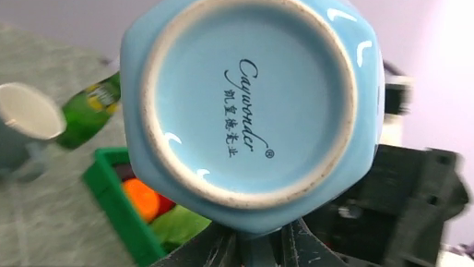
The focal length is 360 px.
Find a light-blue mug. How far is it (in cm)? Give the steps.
Location: (252, 71)
Opposite edges: (154, 6), (348, 186)
Span in pixels = √((348 − 154)² + (186 − 6)²) = 265 px
True span ≈ 5.9 cm
Depth = focal length × true span ÷ span in pixels = 360 × 5.9 ÷ 265 = 8.0 cm
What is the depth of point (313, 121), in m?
0.079
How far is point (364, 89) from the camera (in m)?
0.078
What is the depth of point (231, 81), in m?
0.078
